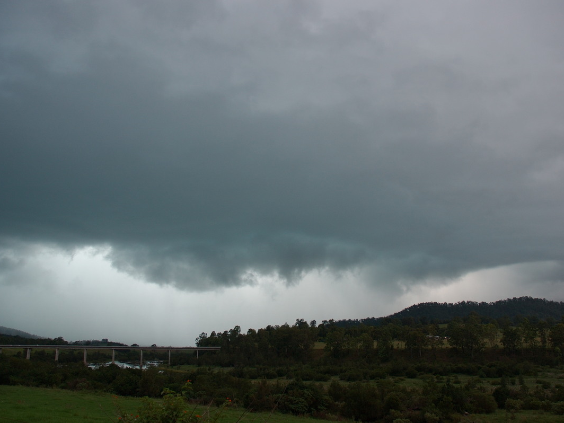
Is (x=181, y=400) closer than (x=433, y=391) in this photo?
Yes

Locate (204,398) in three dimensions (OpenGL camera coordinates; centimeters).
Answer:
(-1044, -2542, -5120)

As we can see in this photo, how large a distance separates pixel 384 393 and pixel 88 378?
49798 millimetres

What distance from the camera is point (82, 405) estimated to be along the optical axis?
3701 centimetres

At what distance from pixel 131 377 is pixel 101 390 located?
4660 millimetres

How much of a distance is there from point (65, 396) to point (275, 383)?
1429 inches

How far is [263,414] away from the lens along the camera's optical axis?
1574 inches

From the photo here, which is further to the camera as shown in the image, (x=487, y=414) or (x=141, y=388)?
(x=141, y=388)

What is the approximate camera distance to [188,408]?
24.9ft

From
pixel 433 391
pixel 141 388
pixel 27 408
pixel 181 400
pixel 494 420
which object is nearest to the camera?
pixel 181 400

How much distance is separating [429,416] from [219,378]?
40.4 metres

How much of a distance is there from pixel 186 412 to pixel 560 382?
7662 centimetres

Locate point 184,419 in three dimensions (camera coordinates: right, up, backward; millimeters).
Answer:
(-1901, -4050, -7354)

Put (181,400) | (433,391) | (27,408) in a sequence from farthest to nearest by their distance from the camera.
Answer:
(433,391) → (27,408) → (181,400)

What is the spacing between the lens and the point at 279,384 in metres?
57.9

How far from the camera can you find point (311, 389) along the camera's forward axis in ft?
159

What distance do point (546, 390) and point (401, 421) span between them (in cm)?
3174

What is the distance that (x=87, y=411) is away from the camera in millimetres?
33224

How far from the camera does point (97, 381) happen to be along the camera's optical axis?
208ft

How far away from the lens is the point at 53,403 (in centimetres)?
3611

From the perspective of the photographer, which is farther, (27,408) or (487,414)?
(487,414)

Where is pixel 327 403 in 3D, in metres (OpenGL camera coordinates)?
(5.70, -24.05, -47.01)

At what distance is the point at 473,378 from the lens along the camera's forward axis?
74.0 meters
